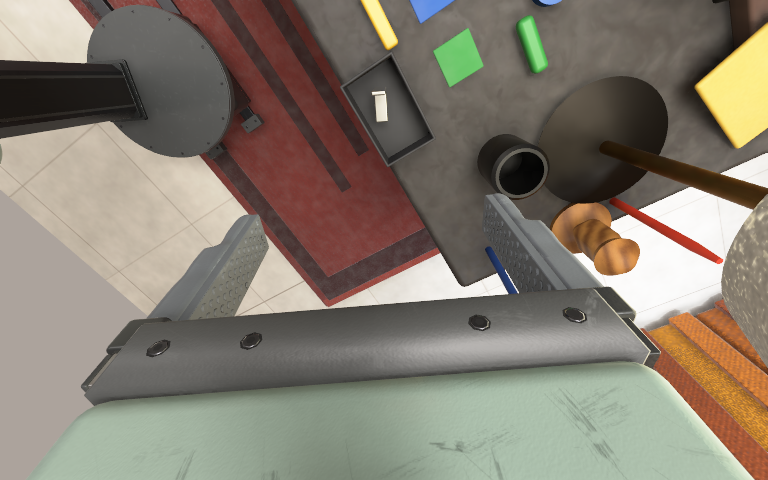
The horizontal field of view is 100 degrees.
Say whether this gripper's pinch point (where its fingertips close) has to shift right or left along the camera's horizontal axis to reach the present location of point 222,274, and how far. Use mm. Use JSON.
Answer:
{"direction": "left", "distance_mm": 54}

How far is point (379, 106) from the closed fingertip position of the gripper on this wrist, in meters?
0.405

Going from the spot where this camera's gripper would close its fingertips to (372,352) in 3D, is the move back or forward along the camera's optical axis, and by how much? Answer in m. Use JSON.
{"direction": "back", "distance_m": 0.098}

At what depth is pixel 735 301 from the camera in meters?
0.241

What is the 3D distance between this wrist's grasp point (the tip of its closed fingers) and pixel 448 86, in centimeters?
44.4

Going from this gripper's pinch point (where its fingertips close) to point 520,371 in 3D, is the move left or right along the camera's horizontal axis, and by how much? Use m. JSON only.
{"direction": "right", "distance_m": 0.031}

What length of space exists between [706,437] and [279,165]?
136.1cm

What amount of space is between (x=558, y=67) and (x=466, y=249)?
0.344 metres

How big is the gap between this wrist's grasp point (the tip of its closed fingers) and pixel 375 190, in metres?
1.176

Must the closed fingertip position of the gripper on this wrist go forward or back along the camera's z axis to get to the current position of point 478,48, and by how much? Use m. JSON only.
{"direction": "forward", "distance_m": 0.332}

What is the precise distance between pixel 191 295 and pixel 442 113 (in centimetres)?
51.6

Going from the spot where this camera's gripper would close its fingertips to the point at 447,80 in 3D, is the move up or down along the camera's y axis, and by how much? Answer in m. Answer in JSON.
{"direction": "up", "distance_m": 0.245}

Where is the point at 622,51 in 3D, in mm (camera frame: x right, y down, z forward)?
(366, -289, 494)

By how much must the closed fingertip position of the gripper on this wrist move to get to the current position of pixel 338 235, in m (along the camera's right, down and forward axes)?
(-0.195, -0.011, 1.258)

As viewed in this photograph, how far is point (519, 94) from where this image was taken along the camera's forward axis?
0.524 metres

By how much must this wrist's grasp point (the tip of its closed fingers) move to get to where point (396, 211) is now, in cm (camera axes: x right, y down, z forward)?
(5.8, -11.1, 120.0)

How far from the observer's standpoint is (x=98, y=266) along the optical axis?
1.558 metres

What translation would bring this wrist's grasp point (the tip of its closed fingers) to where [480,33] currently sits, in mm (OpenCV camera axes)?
(151, -303, 323)

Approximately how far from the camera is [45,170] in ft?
4.412

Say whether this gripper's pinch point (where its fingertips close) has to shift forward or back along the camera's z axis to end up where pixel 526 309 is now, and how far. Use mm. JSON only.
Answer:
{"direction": "back", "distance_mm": 91}
